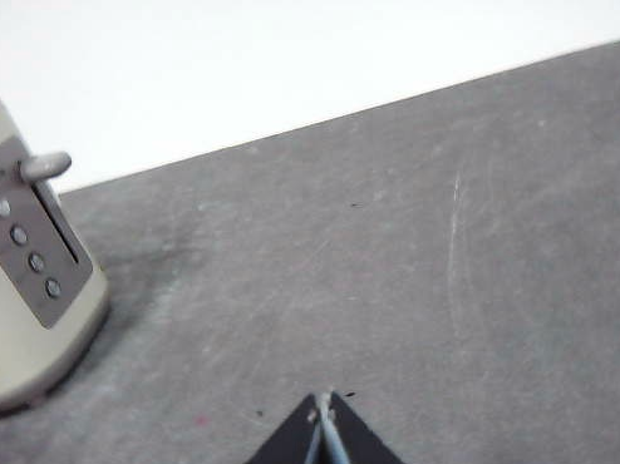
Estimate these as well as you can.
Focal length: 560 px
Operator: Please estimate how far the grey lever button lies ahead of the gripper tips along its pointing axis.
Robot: Looks like 0.275 m.
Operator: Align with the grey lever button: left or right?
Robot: Pretty sure it's left.
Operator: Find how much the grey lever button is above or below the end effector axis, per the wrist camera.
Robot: You need 0.019 m up.
